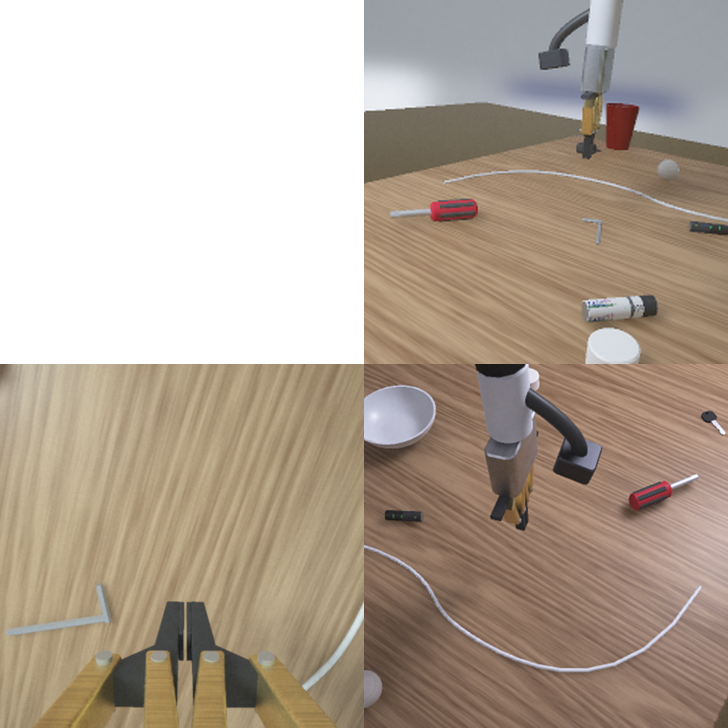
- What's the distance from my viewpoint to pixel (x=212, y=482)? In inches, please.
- Estimated at 7.4 inches.
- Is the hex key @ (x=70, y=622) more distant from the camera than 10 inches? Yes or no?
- No
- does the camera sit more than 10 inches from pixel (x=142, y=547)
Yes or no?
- No
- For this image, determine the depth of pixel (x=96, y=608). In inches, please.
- It's 8.2 inches away.
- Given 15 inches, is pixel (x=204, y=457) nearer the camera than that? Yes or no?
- Yes
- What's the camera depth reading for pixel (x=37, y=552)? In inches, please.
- It's roughly 7.8 inches from the lens.
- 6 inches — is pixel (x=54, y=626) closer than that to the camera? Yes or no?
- No
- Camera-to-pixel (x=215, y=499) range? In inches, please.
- I'd say 7.5 inches.
